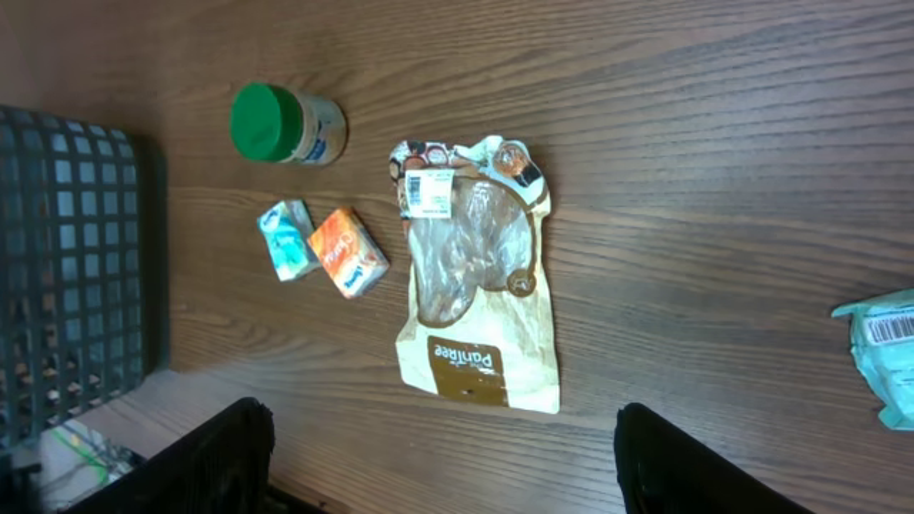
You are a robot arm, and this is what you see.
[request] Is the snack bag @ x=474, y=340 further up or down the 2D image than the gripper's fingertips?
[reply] Up.
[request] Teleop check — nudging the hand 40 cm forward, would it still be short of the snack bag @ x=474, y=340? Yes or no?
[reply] No.
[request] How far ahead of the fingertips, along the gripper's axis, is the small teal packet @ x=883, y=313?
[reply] 15.4 cm.
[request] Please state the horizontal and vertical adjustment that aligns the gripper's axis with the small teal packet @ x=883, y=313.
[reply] Right by 24.4 cm, down by 6.8 cm.
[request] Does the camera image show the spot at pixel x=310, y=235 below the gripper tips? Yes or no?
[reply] No.
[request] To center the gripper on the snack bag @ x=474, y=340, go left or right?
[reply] Right.
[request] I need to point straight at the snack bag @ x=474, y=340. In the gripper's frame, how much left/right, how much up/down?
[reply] Right by 1.6 cm, down by 14.9 cm.
